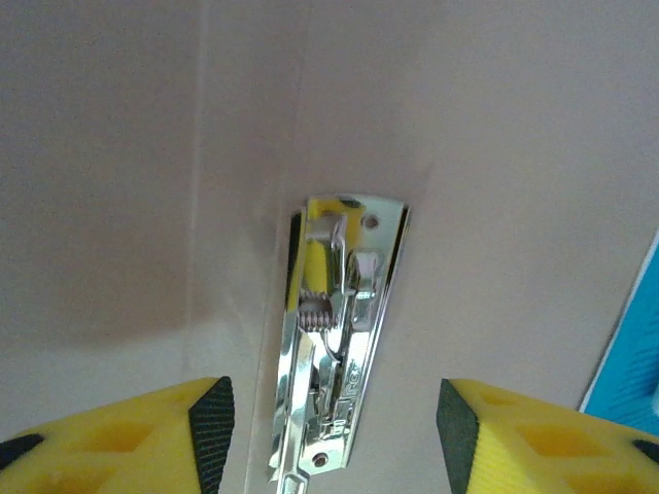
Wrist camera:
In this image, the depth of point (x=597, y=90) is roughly 12.7 centimeters.
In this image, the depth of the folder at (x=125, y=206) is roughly 8.7 centimeters.
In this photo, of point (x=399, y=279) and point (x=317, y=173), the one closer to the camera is point (x=317, y=173).
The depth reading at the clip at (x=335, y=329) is 12.1 centimeters.
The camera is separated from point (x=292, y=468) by 14.2 centimeters.
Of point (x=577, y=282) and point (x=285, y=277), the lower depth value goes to point (x=285, y=277).
